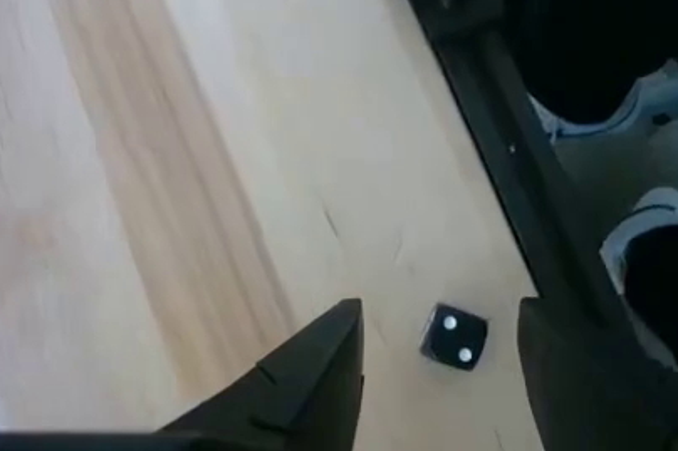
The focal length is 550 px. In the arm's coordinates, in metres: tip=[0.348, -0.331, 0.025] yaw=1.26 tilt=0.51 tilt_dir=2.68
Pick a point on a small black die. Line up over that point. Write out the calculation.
Small black die: pixel (453, 337)
Spot straight below the gripper: (427, 316)
Error right in the picture ≈ 0.007 m
Error up in the picture ≈ -0.005 m
Picture right, in the arm's axes = (cos(yaw), sin(yaw)) = (cos(1.26), sin(1.26)) = (0.306, 0.952)
Picture up, in the arm's axes = (-sin(yaw), cos(yaw)) = (-0.952, 0.306)
Move = error right × picture right + error up × picture up = 0.007 × (0.306, 0.952) + (-0.005) × (-0.952, 0.306) = (0.007, 0.005) m
New position = tip + move = (0.348, -0.331) + (0.007, 0.005) = (0.355, -0.326) m
Distance to move = √(0.007² + 0.005²) = 0.009 m
Already lined up (within 0.02 m)? 0.009 < 0.02, so yes
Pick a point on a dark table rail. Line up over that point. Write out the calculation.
Dark table rail: pixel (500, 136)
Spot straight below the gripper: (427, 316)
Error right in the picture ≈ 0.021 m
Error up in the picture ≈ 0.049 m
Picture right, in the arm's axes = (cos(yaw), sin(yaw)) = (cos(1.26), sin(1.26)) = (0.306, 0.952)
Picture up, in the arm's axes = (-sin(yaw), cos(yaw)) = (-0.952, 0.306)
Move = error right × picture right + error up × picture up = 0.021 × (0.306, 0.952) + 0.049 × (-0.952, 0.306) = (-0.040, 0.035) m
New position = tip + move = (0.348, -0.331) + (-0.040, 0.035) = (0.308, -0.296) m
Distance to move = √((-0.040)² + 0.035²) = 0.053 m
Already lined up (within 0.02 m)? 0.053 ≥ 0.02, so no
